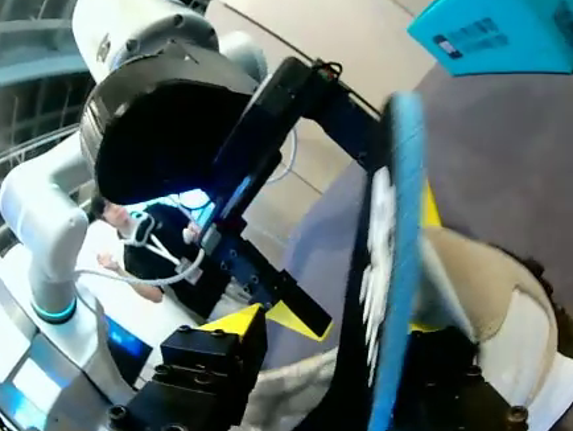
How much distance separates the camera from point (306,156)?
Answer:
69in.
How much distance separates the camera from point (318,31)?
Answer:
51in.
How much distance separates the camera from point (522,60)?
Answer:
8in.
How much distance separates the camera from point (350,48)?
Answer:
52in.
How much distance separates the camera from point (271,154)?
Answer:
6in.
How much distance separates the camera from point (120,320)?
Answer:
91in.
